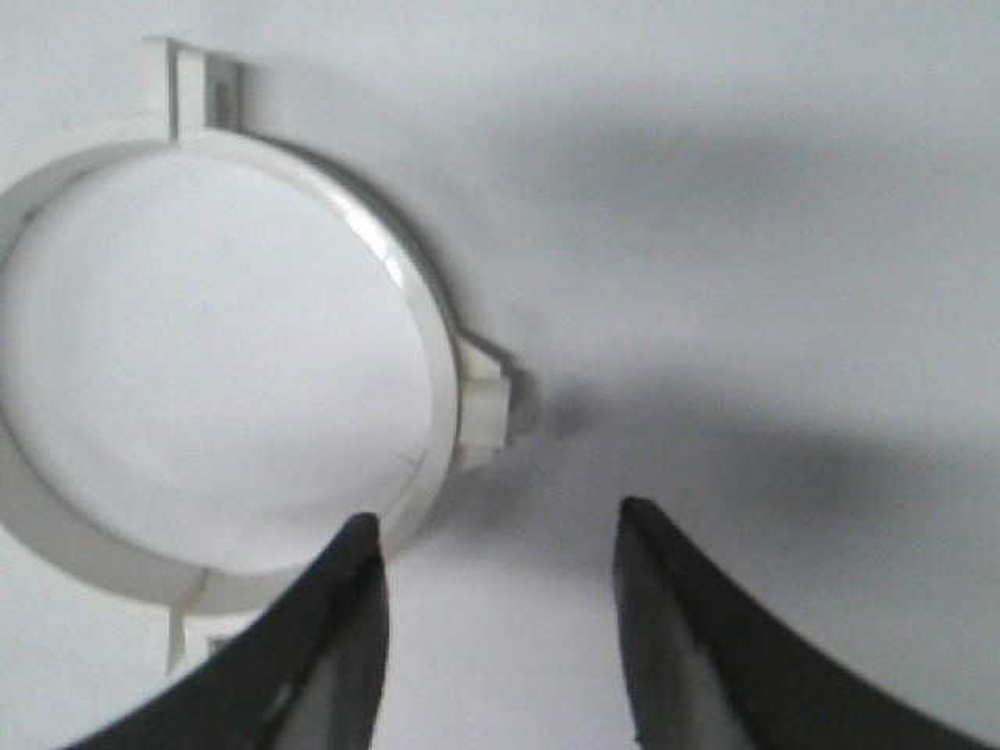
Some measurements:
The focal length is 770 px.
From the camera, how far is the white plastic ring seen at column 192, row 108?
161 mm
